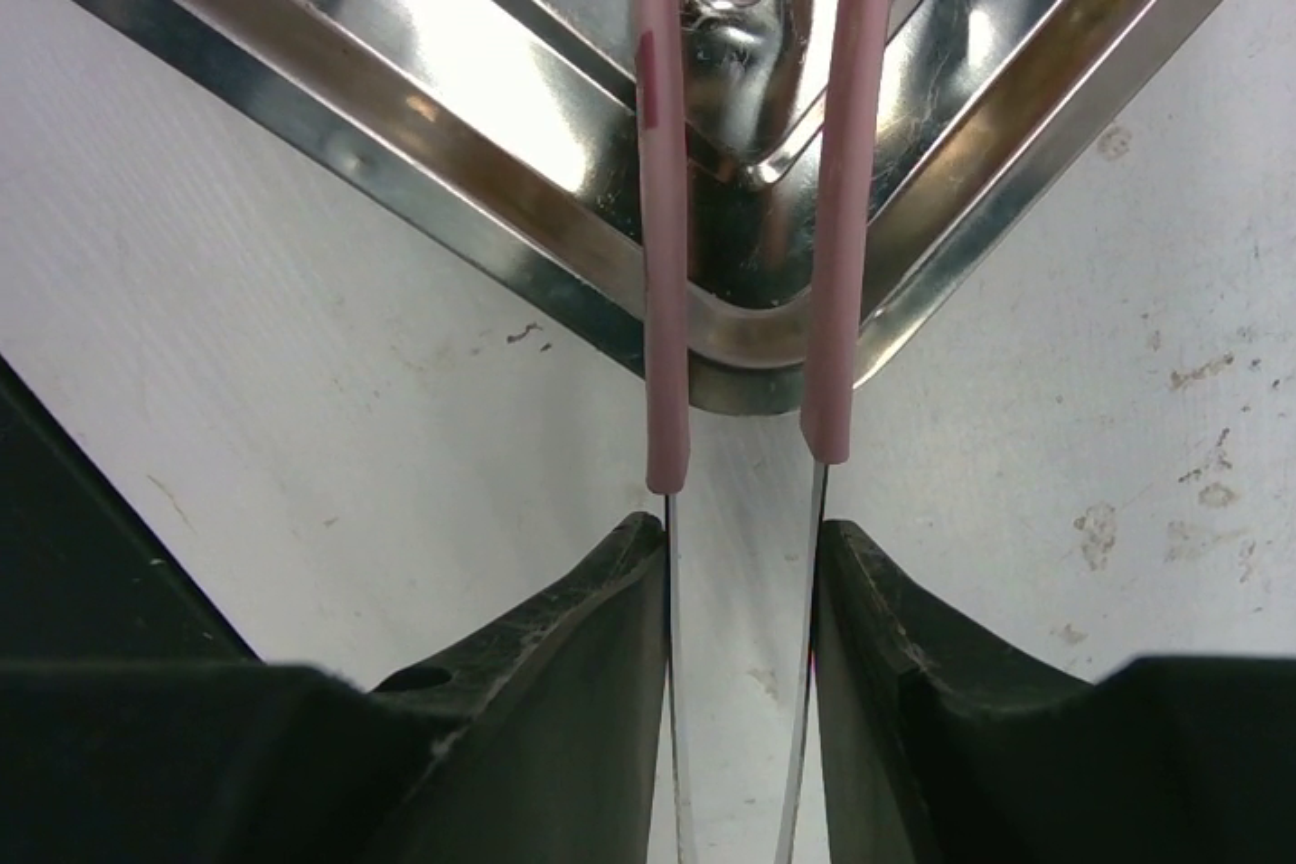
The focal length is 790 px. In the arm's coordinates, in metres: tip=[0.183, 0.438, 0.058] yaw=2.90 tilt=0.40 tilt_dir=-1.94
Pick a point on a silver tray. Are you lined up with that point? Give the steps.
Silver tray: at (454, 100)
Spot straight below the gripper: (732, 428)
Offset right in the image ≈ -0.052 m
Offset up in the image ≈ 0.073 m
Image right, in the arm's axes = (cos(yaw), sin(yaw)) = (cos(2.90), sin(2.90)) = (-0.971, 0.239)
Image up, in the arm's axes = (-sin(yaw), cos(yaw)) = (-0.239, -0.971)
Move = offset right · image right + offset up · image up = -0.052 · (-0.971, 0.239) + 0.073 · (-0.239, -0.971) = (0.033, -0.083) m
New position = tip + move = (0.183, 0.438) + (0.033, -0.083) = (0.216, 0.355) m
Distance to move = √(0.033² + (-0.083)²) = 0.089 m
Lined up (within 0.02 m)? 0.089 ≥ 0.02, so no
